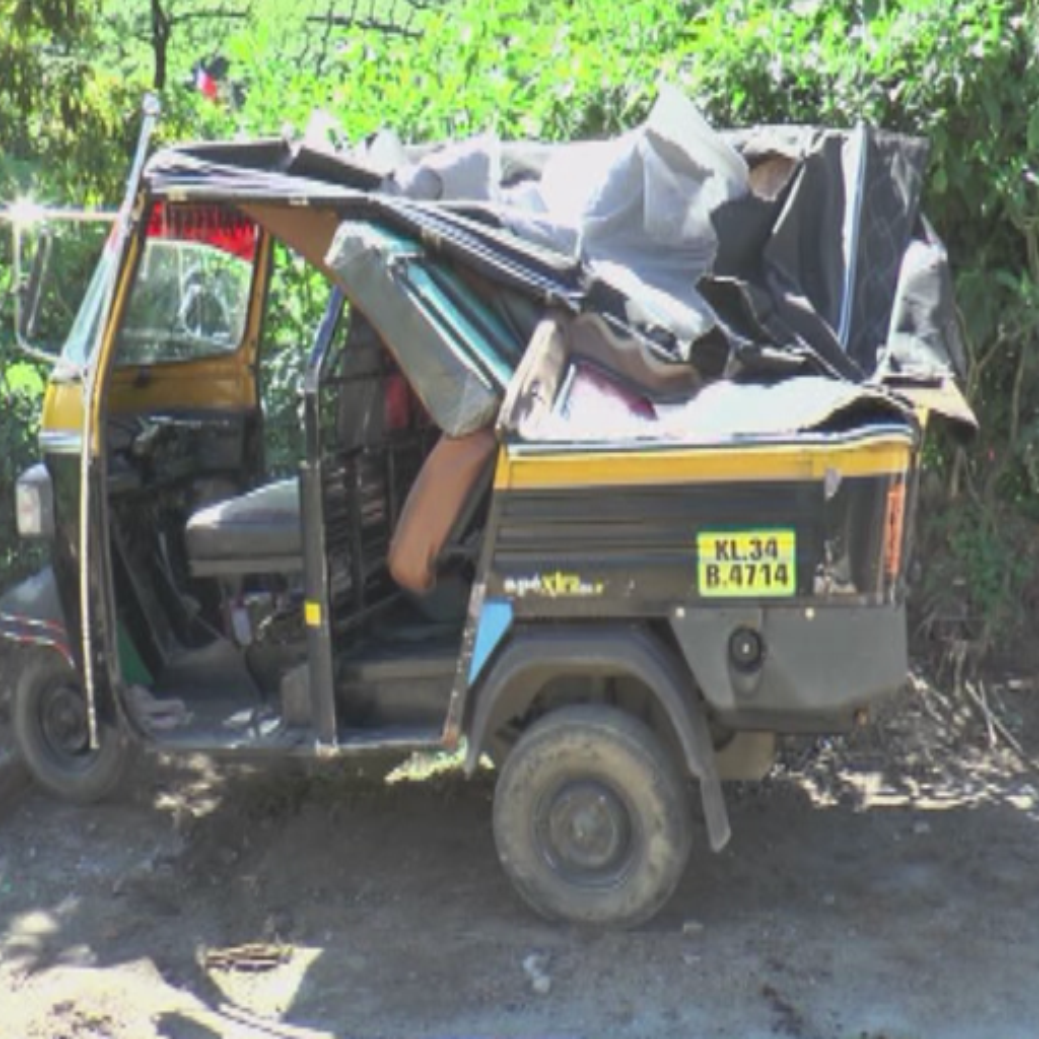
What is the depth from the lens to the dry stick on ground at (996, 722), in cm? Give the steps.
Edges: (975, 683), (1020, 755)
Real size parallel to the image plane ~ 34.0 cm
Size in pixels = sqrt((1020 - 975)**2 + (755 - 683)**2) = 85 px
Focal length ~ 1660 px
Depth = focal length * real size / size in pixels = 1660 * 34.0 / 85 = 664.0 cm
